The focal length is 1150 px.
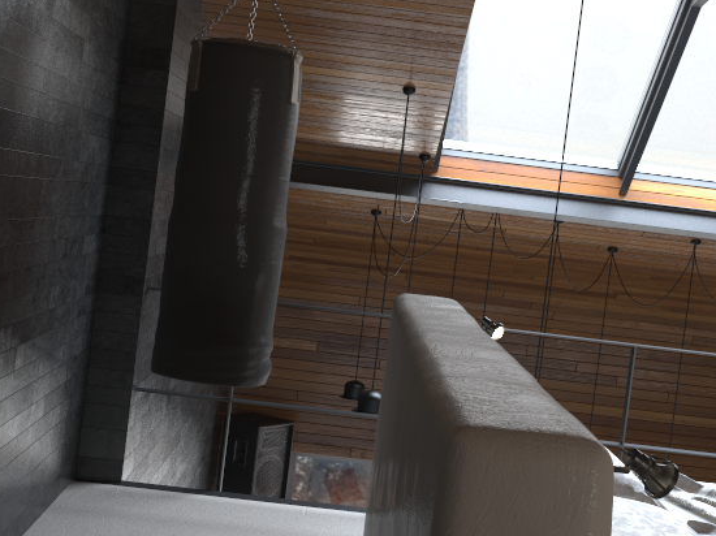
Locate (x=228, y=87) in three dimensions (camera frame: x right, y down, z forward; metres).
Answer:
(-0.47, -0.65, 4.19)

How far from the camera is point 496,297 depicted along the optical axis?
32.2 ft

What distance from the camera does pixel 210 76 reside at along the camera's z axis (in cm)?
421

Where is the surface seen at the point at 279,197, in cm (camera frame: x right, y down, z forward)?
(-29, -27, 434)

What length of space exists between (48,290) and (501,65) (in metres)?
3.79

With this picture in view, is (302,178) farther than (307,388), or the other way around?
(307,388)

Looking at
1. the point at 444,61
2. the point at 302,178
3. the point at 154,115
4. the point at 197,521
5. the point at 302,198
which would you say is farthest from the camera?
the point at 302,198

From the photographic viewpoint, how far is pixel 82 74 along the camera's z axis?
449cm

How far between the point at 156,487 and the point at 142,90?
1.83 meters

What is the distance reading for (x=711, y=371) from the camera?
10017mm

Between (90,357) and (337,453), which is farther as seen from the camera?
(337,453)

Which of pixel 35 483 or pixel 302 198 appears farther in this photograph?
pixel 302 198

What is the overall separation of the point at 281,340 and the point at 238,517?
4992 millimetres

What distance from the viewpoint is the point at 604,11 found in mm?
6823

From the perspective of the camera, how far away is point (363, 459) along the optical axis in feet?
34.5

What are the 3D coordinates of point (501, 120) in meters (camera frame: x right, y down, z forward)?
(0.96, -0.98, 7.62)

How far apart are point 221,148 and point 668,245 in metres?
5.08

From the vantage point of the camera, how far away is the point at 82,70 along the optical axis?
4478 millimetres

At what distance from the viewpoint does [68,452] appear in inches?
202

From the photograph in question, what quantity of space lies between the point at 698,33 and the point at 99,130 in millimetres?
3800

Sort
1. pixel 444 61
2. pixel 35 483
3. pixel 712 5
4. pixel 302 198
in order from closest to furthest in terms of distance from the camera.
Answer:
pixel 35 483 < pixel 444 61 < pixel 712 5 < pixel 302 198

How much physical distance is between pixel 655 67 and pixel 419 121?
152cm

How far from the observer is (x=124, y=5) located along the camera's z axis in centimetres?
513
